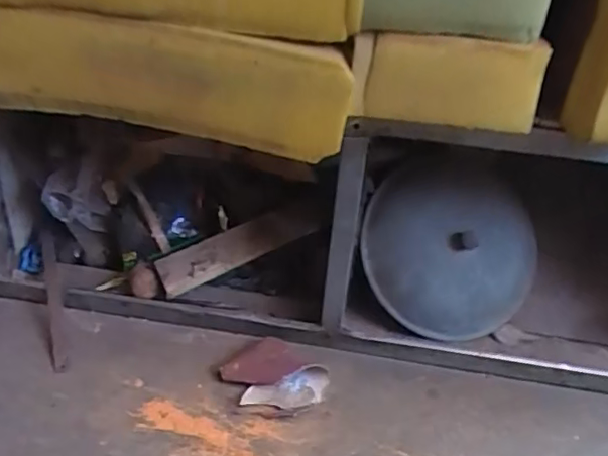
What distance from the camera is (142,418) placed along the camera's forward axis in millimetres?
744

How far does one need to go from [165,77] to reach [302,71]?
157 millimetres

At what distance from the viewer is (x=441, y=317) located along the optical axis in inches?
34.13

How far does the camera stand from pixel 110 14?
0.61 metres

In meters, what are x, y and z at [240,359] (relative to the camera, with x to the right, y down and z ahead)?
(-0.091, 0.189, 0.819)

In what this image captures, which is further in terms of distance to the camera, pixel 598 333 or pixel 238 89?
pixel 598 333

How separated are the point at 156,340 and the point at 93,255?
17.9 cm

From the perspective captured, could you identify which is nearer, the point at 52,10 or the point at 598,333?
the point at 52,10

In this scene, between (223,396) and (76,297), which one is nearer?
(223,396)

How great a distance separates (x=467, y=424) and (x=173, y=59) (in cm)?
60.0

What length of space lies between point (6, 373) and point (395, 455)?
0.53 m

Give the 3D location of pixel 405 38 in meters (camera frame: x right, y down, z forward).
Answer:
(0.111, -0.205, 0.621)

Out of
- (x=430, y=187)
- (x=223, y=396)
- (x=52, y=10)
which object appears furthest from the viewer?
(x=430, y=187)

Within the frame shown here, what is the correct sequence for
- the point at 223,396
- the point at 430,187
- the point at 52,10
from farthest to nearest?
the point at 430,187, the point at 223,396, the point at 52,10

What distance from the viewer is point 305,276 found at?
3.017ft

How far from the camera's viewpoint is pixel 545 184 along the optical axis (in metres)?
0.86

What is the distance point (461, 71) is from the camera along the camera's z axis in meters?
0.66

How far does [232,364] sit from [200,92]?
38.3 centimetres

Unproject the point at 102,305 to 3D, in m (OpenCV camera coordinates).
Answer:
(-0.317, 0.121, 0.897)

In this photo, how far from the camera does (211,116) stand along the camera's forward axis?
2.269 feet

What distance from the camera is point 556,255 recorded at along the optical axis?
934 millimetres

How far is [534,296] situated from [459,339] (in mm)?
165

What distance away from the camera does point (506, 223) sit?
886mm
